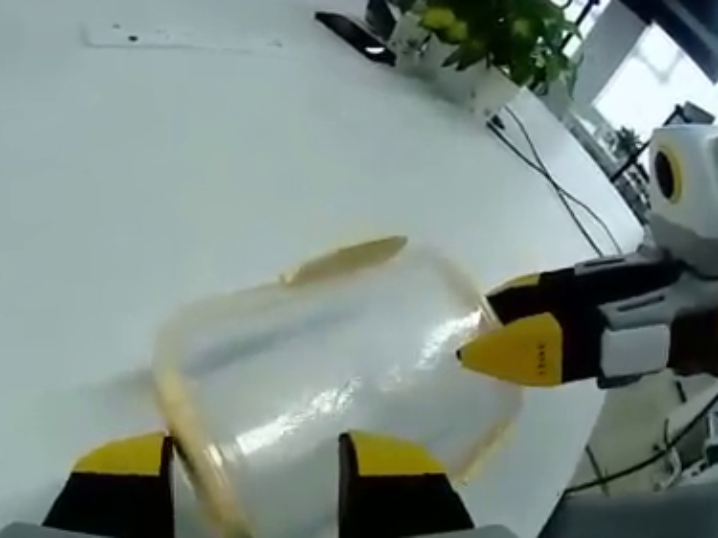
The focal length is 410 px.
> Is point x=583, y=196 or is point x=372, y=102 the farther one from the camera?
point x=583, y=196
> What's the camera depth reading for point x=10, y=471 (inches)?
4.1 inches
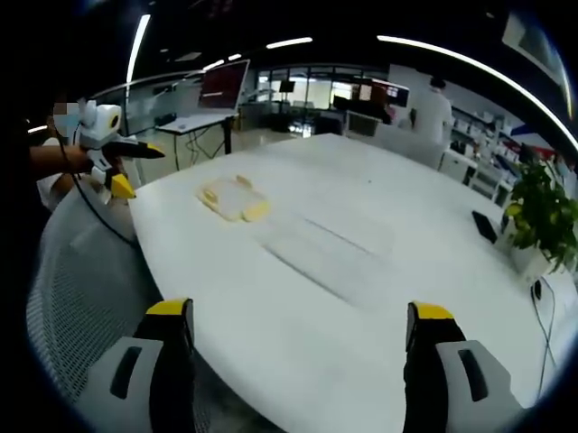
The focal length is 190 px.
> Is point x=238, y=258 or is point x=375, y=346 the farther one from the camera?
point x=238, y=258
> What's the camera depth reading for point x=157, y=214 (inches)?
13.6 inches
